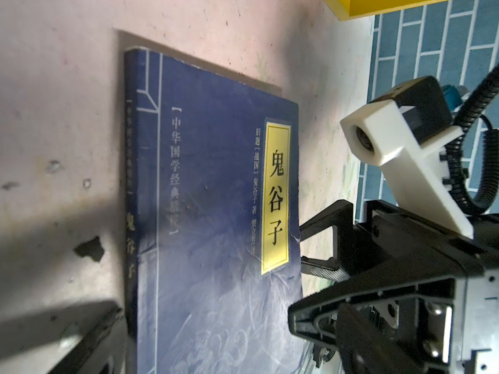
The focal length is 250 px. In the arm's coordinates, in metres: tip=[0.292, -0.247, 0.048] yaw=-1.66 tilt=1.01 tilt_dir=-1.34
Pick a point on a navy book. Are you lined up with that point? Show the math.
Navy book: at (214, 279)
Spot straight below the gripper: (197, 292)
Error right in the picture ≈ 0.011 m
Error up in the picture ≈ 0.000 m
Picture right, in the arm's axes = (cos(yaw), sin(yaw)) = (cos(-1.66), sin(-1.66)) = (-0.089, -0.996)
Picture up, in the arm's axes = (-sin(yaw), cos(yaw)) = (0.996, -0.089)
Move = error right × picture right + error up × picture up = 0.011 × (-0.089, -0.996) + 0.000 × (0.996, -0.089) = (-0.001, -0.011) m
Target = tip + move = (0.292, -0.247) + (-0.001, -0.011) = (0.291, -0.258) m
Distance to move = √((-0.001)² + (-0.011)²) = 0.011 m
Lined up (within 0.02 m)? 0.011 < 0.02, so yes
